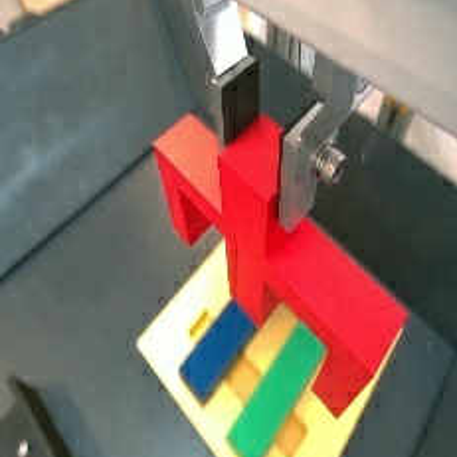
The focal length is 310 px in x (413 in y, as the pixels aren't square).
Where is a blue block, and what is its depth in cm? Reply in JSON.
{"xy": [218, 345], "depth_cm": 33.8}
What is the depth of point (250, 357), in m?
0.359
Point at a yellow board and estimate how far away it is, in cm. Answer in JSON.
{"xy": [175, 347], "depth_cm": 36.3}
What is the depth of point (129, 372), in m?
0.403
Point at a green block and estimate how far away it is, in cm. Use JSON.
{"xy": [275, 384], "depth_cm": 32.2}
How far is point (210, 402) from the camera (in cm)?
33.9
